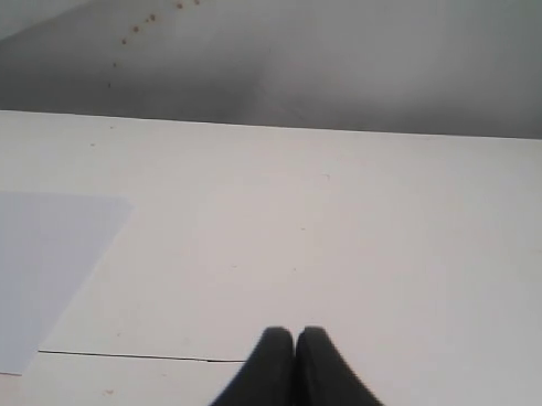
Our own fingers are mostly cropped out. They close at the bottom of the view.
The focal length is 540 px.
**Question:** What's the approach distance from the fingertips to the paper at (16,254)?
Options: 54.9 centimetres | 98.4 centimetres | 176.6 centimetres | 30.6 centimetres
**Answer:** 30.6 centimetres

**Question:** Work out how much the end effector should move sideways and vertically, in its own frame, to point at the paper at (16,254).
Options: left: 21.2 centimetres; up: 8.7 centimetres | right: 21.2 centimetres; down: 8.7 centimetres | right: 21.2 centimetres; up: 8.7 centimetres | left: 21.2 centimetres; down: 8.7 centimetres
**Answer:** left: 21.2 centimetres; down: 8.7 centimetres

